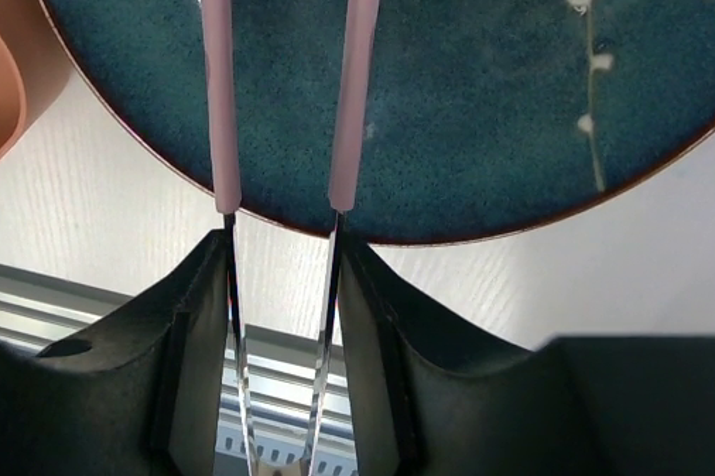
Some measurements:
[INFO] gap fingertips the teal plate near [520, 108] (inches): 3.6
